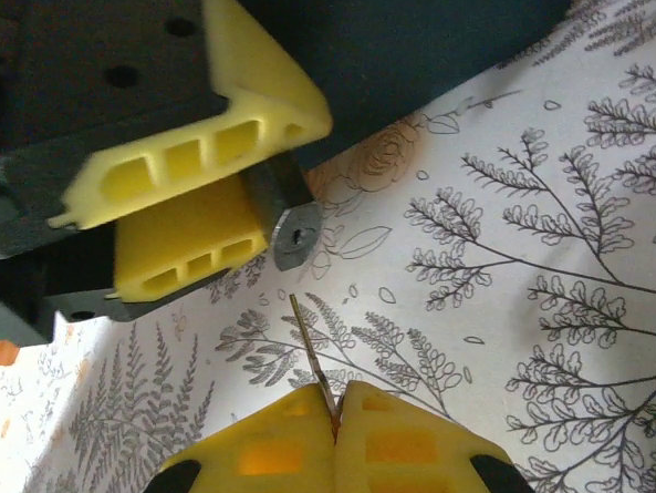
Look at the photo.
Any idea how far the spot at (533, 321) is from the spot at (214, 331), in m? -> approx. 0.130m
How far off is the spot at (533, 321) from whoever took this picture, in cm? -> approx. 9.3cm
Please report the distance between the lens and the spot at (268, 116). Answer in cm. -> approx. 8.9cm
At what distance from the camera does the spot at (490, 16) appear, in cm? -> approx. 10.5cm
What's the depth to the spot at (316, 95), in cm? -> approx. 10.3cm
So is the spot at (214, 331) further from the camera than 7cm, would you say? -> yes
